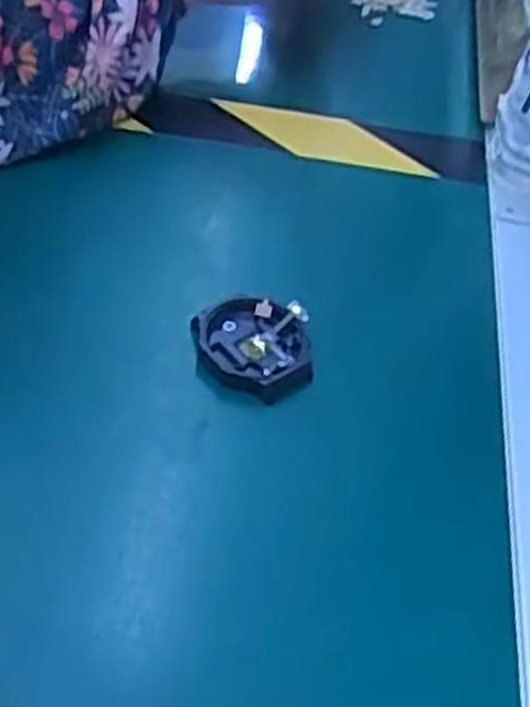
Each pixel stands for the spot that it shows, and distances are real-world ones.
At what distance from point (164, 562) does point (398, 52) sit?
429 mm

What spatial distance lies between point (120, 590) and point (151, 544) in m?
0.024

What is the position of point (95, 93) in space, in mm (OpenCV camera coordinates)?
(-92, -132, 462)

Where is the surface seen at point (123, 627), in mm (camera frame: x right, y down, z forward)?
(-52, 101, 286)

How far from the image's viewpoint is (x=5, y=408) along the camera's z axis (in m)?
0.352

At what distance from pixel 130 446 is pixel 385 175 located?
23.6cm

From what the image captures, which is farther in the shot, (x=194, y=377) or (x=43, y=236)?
(x=43, y=236)

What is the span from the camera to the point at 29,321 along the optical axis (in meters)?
0.394

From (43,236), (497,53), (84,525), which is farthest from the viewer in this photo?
(497,53)

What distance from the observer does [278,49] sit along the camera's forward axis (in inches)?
23.52

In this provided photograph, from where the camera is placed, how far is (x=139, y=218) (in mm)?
453

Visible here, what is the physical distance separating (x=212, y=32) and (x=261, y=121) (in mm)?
76

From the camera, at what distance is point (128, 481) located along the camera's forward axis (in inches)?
12.92

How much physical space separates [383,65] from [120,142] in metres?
0.221

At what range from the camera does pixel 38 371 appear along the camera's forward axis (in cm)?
37.2

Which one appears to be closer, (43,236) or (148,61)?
(43,236)

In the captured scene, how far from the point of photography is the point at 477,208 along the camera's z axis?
502mm

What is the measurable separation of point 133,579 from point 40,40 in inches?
11.30

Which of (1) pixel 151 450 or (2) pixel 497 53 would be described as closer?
(1) pixel 151 450

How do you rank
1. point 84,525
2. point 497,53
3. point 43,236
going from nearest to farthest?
1. point 84,525
2. point 43,236
3. point 497,53

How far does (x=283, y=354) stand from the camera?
387mm

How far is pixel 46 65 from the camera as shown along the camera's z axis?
0.452 m

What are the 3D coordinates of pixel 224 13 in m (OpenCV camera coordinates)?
(-0.029, -0.194, 0.540)
